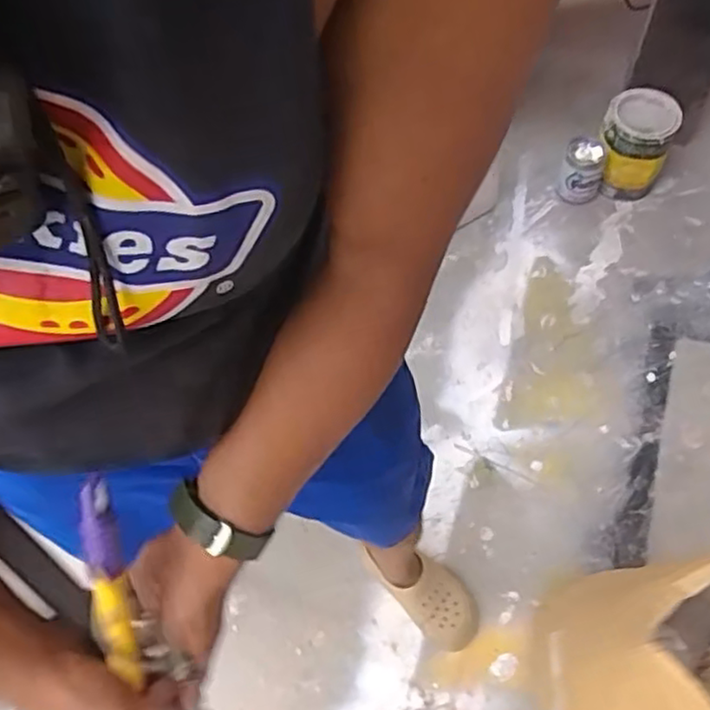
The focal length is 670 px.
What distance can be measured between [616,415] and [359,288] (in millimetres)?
1167

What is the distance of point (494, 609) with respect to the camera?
1.206 meters

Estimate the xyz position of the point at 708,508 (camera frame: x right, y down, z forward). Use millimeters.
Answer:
(700, 302, 1226)

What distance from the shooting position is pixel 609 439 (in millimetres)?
1386

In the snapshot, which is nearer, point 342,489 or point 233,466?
point 233,466

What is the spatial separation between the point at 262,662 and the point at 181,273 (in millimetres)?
1102

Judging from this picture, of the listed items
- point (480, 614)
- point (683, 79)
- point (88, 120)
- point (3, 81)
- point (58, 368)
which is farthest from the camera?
point (683, 79)

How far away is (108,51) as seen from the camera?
22.2 centimetres

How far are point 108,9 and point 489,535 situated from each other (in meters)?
1.212

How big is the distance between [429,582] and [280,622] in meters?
0.296

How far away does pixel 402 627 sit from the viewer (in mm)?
1218

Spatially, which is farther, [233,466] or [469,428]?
[469,428]

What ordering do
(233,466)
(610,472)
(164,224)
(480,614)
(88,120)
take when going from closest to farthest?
(88,120), (164,224), (233,466), (480,614), (610,472)

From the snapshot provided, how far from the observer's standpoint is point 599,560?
1.226 meters

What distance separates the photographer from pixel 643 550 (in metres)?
1.233

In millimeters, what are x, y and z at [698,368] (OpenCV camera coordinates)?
(769, 30, 1423)

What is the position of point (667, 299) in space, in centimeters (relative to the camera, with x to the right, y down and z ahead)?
(73.1, -12.9, 150.8)

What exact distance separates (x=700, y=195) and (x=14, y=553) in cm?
175.0

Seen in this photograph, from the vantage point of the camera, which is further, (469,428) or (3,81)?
(469,428)

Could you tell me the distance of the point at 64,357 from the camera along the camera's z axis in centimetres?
33.4

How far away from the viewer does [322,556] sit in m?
1.290

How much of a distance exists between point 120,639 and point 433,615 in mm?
840

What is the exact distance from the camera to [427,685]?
3.801 feet
